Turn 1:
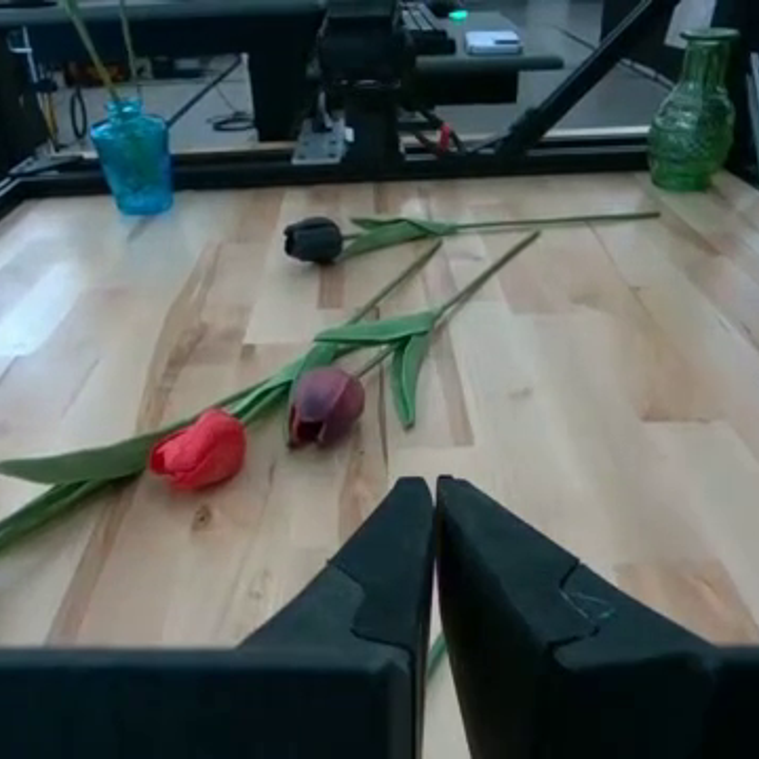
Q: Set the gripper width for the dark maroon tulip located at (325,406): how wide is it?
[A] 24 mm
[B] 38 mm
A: [B] 38 mm
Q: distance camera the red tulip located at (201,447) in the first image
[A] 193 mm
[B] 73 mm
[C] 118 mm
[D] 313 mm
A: [D] 313 mm
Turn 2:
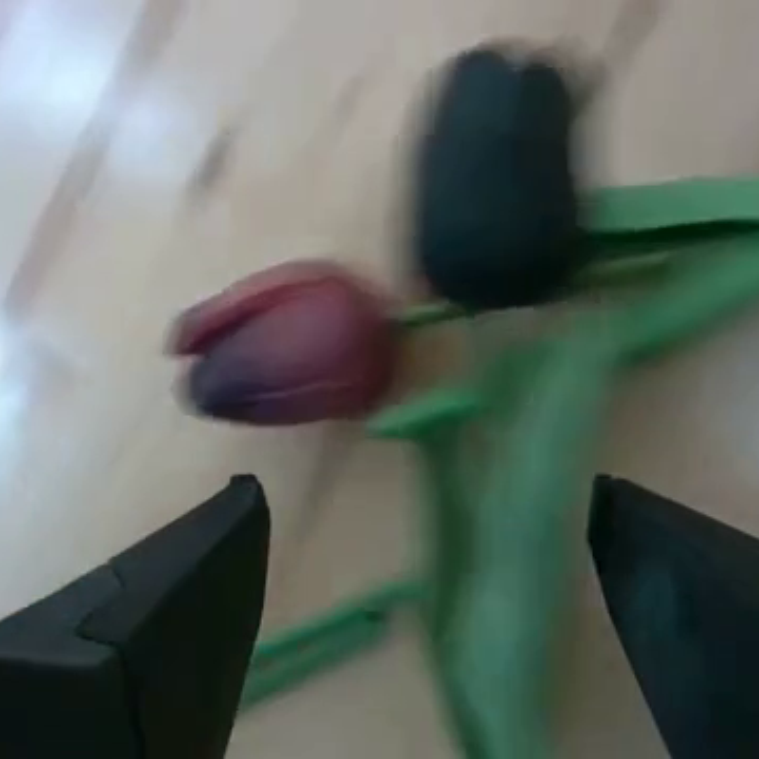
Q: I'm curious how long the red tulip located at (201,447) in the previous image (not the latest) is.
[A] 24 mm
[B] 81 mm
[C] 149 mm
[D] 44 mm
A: [D] 44 mm
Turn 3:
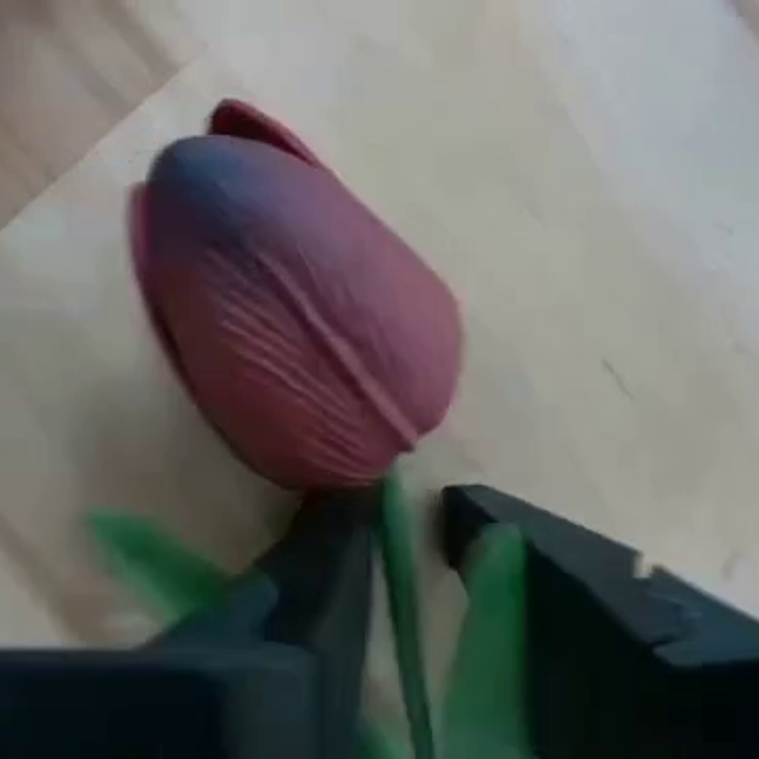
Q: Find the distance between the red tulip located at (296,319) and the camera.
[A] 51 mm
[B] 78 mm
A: [B] 78 mm
